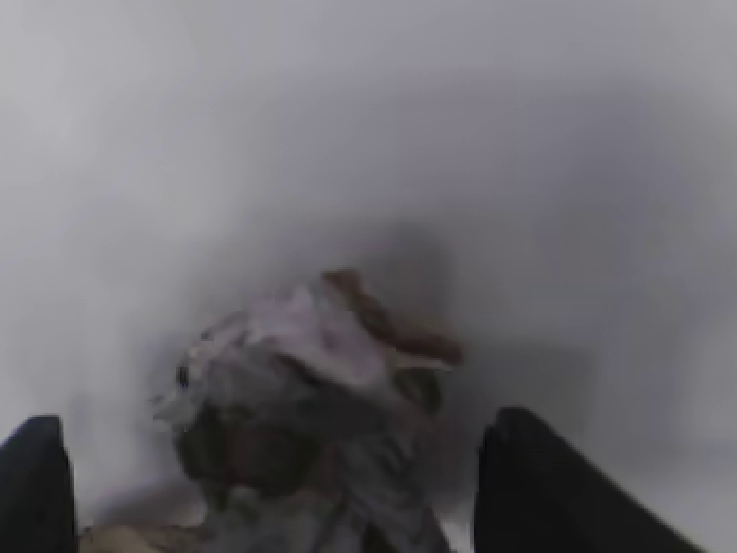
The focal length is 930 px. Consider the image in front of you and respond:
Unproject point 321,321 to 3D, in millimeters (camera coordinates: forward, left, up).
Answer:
(106, 5, -5)

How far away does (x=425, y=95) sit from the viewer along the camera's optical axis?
4.36 inches

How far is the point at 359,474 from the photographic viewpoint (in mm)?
109

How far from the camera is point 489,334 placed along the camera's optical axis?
12.4 centimetres

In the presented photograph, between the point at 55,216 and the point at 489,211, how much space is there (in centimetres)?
5.6

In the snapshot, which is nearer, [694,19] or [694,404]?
[694,19]

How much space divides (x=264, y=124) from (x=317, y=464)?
0.136 feet

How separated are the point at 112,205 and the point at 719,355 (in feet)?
0.262

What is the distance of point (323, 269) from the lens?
0.396 feet

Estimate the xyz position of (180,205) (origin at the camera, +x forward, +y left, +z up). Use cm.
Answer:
(11.7, 2.4, 0.9)

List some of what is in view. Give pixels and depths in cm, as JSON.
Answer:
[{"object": "white counter", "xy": [239, 53], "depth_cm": 10.9}]

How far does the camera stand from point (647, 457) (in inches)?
5.18

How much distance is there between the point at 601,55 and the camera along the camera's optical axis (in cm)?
10.9

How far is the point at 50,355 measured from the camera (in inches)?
5.01

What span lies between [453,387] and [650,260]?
0.030m

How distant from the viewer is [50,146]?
0.375 feet
